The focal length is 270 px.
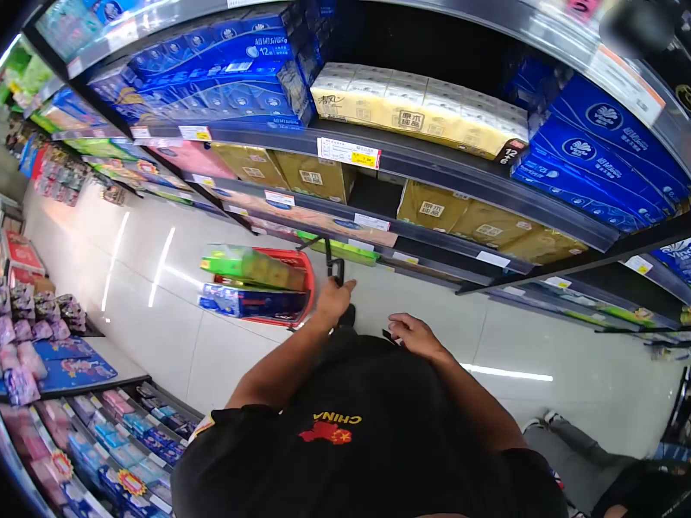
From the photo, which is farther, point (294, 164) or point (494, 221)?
point (294, 164)

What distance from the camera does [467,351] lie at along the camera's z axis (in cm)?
165.8

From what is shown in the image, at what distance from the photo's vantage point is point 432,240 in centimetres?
67.5

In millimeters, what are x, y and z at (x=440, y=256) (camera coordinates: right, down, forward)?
(350, -10, 940)

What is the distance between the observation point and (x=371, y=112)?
0.344 meters

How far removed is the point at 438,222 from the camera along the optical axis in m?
0.597

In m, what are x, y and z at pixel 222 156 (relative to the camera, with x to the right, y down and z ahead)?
(-0.300, -0.246, 0.566)

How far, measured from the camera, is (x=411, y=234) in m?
0.680

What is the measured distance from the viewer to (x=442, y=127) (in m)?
0.323

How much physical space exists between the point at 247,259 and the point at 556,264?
92.4cm

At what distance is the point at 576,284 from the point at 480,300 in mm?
734

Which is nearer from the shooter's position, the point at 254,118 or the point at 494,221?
the point at 254,118

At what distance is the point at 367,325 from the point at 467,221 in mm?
1728

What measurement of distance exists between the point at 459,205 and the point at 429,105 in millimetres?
261

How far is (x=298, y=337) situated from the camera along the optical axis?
0.441 meters

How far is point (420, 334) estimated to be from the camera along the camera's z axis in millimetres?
507

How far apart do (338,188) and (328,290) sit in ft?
0.783

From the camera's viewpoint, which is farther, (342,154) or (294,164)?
(294,164)

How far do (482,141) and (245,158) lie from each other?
19.29 inches

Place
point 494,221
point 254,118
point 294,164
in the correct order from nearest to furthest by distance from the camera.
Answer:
point 254,118, point 494,221, point 294,164

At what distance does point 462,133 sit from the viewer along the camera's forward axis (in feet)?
1.040

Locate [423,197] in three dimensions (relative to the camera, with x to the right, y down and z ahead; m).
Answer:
(0.158, -0.125, 0.520)

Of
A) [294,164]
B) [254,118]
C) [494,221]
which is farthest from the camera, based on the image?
[294,164]
